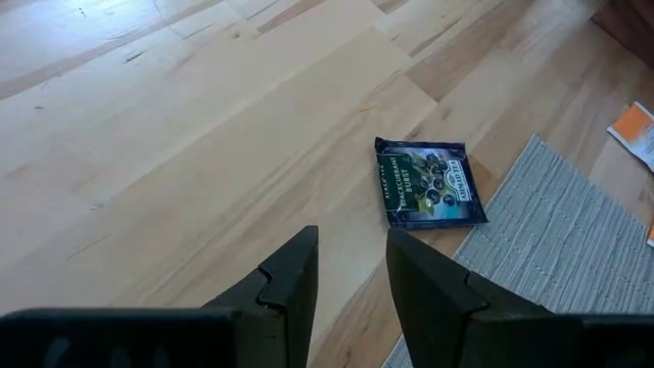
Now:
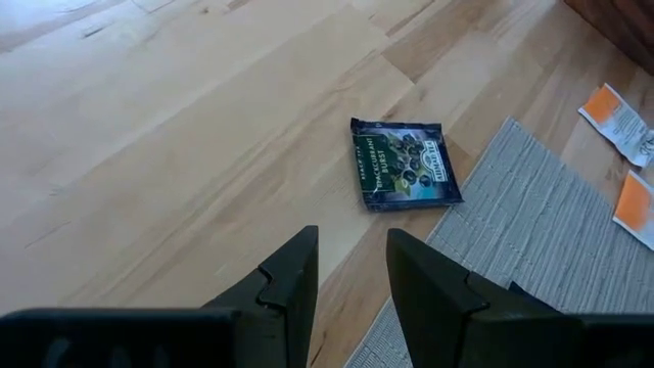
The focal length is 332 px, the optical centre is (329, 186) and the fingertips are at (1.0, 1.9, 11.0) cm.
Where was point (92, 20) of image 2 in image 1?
[133, 46]
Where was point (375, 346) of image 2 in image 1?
[398, 366]
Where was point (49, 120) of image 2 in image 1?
[92, 139]
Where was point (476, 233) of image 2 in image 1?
[502, 254]
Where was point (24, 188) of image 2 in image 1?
[68, 203]
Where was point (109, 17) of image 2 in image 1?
[149, 43]
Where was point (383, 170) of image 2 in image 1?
[407, 189]
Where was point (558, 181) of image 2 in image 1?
[587, 201]
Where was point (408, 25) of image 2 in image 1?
[431, 45]
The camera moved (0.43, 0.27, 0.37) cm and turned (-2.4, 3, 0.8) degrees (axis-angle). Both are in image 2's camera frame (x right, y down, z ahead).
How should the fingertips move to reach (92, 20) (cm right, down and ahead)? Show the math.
Same point in image 1: (133, 46)
Lens distortion: small
Corrected for the turn = (133, 46) rotated by (2.4, -3, -0.8) degrees = (103, 27)
Parallax in x = 103 - 92 = 11 px
Pixels from centre = 103 - 329 = -226 px
Depth = (focal length · move right - pixels from centre · move ahead) / parallax = (332 · 0.43 - (-226) · 0.37) / 11 = (142.76 - (-83.62)) / 11 = 226.38 / 11 = 20.6 cm
Right of the camera ≈ -14.9 cm
Down from the camera ≈ -10.4 cm
From the fingertips = (right, down, depth) - fingertips = (-14.9, -10.4, 20.6) - (1.0, 1.9, 11.0) = (-15.9, -12.3, 9.6) cm
Would the fingertips close on that exact spot? no
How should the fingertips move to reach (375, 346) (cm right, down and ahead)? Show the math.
Same point in image 1: (398, 366)
Lens distortion: small
Corrected for the turn = (398, 366) rotated by (2.4, -3, -0.8) degrees = (381, 346)
Parallax in x = 381 - 375 = 6 px, too small to triangulate
Depth ≈ 18.1 cm
Right of the camera = (x - centre x) · depth / focal length = (375 - 329) · 18.1 / 332 = 2.5 cm
Down from the camera = (y - centre y) · depth / focal length = (346 - 186) · 18.1 / 332 = 8.7 cm
From the fingertips = (right, down, depth) - fingertips = (2.5, 8.7, 18.1) - (1.0, 1.9, 11.0) = (1.5, 6.8, 7.1) cm
Would the fingertips close on that exact spot? no
